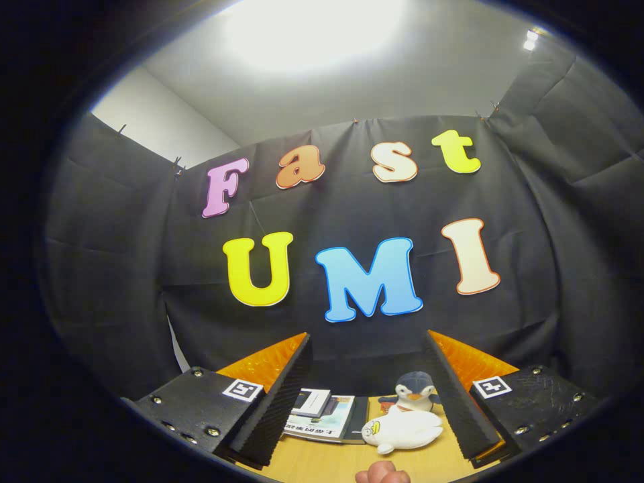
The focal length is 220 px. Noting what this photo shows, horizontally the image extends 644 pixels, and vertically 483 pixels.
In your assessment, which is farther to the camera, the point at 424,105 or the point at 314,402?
the point at 424,105

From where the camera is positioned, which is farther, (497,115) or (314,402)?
(497,115)

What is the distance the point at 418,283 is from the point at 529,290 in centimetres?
43.3

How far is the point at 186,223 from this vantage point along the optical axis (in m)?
1.082

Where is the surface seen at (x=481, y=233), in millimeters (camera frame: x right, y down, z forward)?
(577, -42, 651)

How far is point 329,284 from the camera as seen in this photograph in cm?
77.5

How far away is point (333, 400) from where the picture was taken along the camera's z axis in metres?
0.510

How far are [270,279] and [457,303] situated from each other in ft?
2.320

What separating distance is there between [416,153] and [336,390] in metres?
1.200

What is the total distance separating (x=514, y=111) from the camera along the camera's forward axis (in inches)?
22.14

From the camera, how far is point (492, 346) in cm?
50.2

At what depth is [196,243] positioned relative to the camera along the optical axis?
101.6cm

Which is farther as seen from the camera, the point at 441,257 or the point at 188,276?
the point at 188,276

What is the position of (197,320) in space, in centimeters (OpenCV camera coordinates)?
(-63.5, 41.7, 89.3)

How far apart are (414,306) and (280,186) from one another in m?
0.805

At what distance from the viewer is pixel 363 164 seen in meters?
0.896

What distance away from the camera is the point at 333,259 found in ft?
2.602

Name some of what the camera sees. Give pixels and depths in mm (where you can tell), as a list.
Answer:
- table [329, 463]
- penguin plush [416, 392]: 347 mm
- white plush seal [402, 431]
